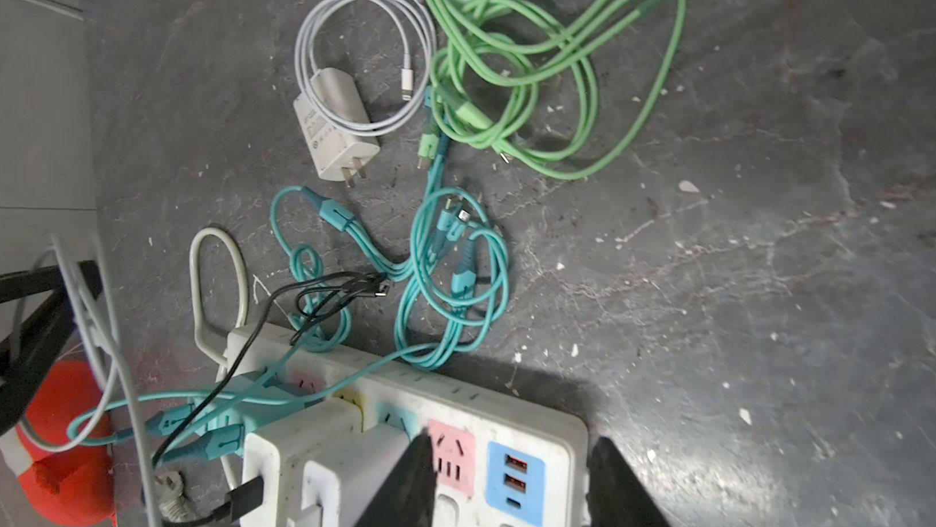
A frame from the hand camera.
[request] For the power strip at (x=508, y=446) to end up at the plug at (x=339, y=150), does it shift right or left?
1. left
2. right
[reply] 1.
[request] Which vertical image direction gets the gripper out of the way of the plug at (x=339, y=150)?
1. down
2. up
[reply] 1.
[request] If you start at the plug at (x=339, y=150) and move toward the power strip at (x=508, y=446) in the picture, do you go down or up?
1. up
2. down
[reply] 2.
